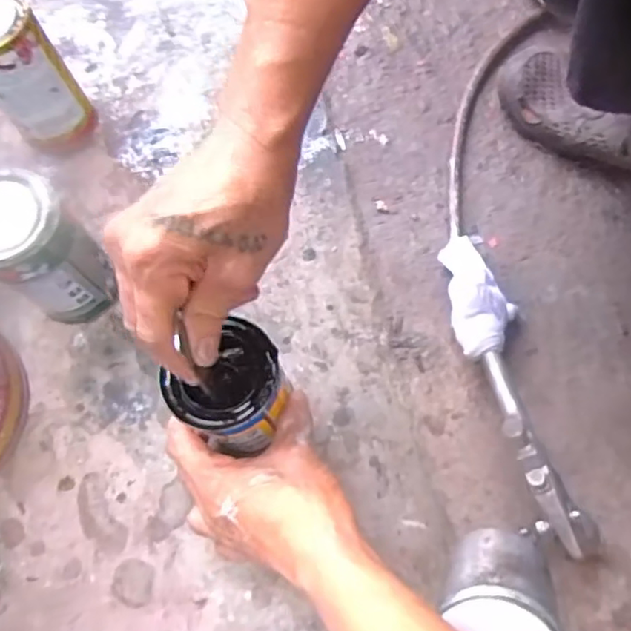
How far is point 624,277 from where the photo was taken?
0.533 meters

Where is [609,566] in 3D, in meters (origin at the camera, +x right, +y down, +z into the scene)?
(0.234, 0.199, 0.462)

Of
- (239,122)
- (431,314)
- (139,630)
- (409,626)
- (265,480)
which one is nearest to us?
(409,626)

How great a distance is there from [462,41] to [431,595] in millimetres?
545

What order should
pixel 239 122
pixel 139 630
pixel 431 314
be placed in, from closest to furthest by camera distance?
pixel 239 122 < pixel 139 630 < pixel 431 314

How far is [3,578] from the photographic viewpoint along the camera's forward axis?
1.555ft

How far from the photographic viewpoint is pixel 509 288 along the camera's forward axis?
53.2cm

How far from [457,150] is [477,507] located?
0.328 metres

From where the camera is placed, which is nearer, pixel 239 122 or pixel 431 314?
pixel 239 122

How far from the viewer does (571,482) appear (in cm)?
48.3

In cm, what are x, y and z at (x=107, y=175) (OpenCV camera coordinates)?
(-19.6, -13.4, 57.8)

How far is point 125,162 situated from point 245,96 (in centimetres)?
32.3

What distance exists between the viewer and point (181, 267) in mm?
293

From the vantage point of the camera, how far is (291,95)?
29.0cm

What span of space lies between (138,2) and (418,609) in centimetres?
64.2

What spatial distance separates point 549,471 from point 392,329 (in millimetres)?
183

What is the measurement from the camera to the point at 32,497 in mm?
493

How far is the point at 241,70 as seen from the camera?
298mm

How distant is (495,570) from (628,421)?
0.221m

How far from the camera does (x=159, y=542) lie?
0.477 m

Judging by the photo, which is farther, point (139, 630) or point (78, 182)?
point (78, 182)

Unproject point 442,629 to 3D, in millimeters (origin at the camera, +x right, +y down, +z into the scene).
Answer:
(56, 137, 262)
